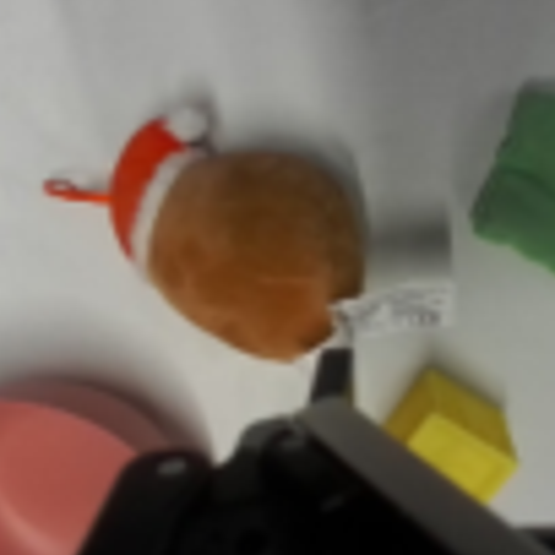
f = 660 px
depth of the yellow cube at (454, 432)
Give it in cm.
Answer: roughly 32.3 centimeters
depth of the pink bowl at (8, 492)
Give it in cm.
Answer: roughly 42.9 centimeters
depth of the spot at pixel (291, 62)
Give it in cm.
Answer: roughly 33.0 centimeters
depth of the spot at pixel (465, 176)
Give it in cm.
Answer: roughly 33.1 centimeters
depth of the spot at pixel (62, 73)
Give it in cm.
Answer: roughly 35.2 centimeters
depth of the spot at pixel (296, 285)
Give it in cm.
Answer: roughly 28.5 centimeters
